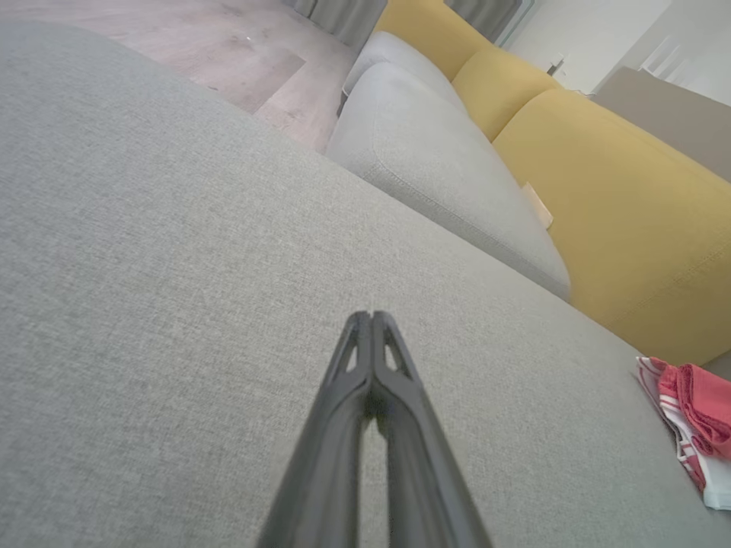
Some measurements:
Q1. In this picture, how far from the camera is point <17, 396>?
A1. 12.9 centimetres.

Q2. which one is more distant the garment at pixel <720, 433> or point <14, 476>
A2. The garment at pixel <720, 433>.

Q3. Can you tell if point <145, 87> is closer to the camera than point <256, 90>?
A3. Yes.

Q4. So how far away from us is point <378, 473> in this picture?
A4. 17.5 centimetres.

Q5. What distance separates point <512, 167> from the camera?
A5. 136.9 centimetres.

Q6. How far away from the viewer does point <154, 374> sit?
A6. 15.9 centimetres.

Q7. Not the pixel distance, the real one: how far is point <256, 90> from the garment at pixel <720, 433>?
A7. 161.6 centimetres.

